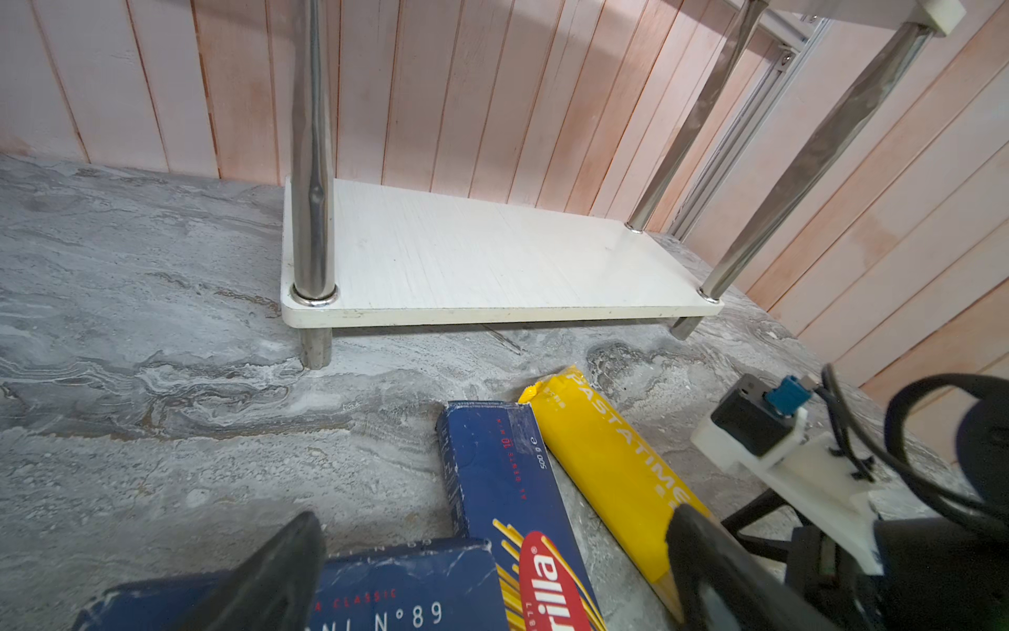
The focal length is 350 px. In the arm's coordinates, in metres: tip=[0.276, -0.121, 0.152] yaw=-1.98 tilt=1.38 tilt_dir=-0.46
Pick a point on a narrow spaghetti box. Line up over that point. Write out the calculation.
Narrow spaghetti box: pixel (506, 502)
Where the gripper would land: (438, 620)
Offset right in the image ~ 0.037 m
Offset up in the image ~ 0.062 m
Image right, in the arm's axes = (cos(yaw), sin(yaw)) = (cos(-1.98), sin(-1.98)) = (-0.398, -0.917)
Image up, in the arm's axes = (-sin(yaw), cos(yaw)) = (0.917, -0.398)
Move = offset right * image right + offset up * image up = 0.037 * (-0.398, -0.917) + 0.062 * (0.917, -0.398) = (0.042, -0.059) m
Goal = tip + move = (0.276, -0.121) + (0.042, -0.059) = (0.318, -0.180) m
Length of the move = sqrt(0.042**2 + (-0.059)**2) = 0.072 m
Lined up before the move (within 0.02 m)? 0.072 >= 0.02, so no
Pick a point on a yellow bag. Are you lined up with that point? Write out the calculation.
Yellow bag: pixel (628, 485)
Where the gripper would land: (438, 620)
Offset right in the image ~ 0.133 m
Offset up in the image ~ 0.089 m
Image right, in the arm's axes = (cos(yaw), sin(yaw)) = (cos(-1.98), sin(-1.98)) = (-0.398, -0.917)
Image up, in the arm's axes = (-sin(yaw), cos(yaw)) = (0.917, -0.398)
Move = offset right * image right + offset up * image up = 0.133 * (-0.398, -0.917) + 0.089 * (0.917, -0.398) = (0.029, -0.157) m
Goal = tip + move = (0.276, -0.121) + (0.029, -0.157) = (0.305, -0.278) m
Length of the move = sqrt(0.029**2 + (-0.157)**2) = 0.160 m
Lined up (within 0.02 m)? 0.160 >= 0.02, so no
